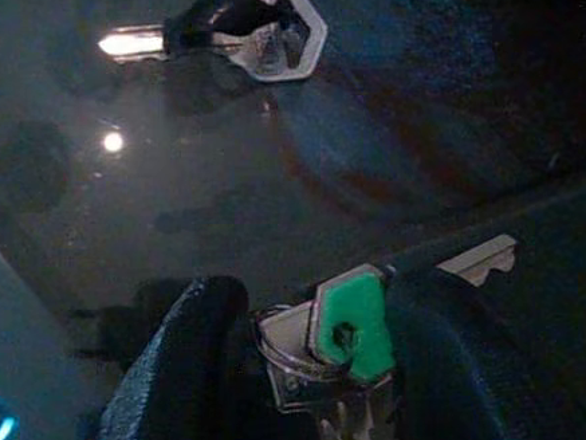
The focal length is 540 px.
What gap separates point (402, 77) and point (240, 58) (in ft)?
0.127

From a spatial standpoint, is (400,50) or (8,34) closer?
(8,34)

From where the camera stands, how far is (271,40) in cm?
11.4

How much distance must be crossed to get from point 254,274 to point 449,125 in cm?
5.9

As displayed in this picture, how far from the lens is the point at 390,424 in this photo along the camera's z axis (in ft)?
0.321

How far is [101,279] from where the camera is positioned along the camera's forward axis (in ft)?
0.321

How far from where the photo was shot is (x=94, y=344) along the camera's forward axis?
9.5cm

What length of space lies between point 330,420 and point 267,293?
0.087ft

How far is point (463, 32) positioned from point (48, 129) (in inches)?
3.79

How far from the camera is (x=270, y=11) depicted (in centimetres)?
11.1

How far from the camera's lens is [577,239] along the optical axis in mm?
125

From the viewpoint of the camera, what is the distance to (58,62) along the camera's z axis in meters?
0.106

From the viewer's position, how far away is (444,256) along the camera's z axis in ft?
0.389

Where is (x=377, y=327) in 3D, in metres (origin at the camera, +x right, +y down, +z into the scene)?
(0.016, 0.020, 0.100)

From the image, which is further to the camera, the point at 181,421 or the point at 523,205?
the point at 523,205

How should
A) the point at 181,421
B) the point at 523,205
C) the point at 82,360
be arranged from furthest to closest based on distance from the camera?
the point at 523,205
the point at 82,360
the point at 181,421

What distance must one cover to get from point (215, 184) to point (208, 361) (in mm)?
39

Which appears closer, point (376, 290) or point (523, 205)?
point (376, 290)

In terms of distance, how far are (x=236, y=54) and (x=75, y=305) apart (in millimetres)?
59

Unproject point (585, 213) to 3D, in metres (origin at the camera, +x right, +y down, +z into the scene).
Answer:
(0.067, -0.001, 0.125)

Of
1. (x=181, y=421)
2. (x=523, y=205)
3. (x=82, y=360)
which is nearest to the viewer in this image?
(x=181, y=421)

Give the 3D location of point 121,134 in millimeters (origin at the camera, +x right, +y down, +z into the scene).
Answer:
(-34, -17, 105)

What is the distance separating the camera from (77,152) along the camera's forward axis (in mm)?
102
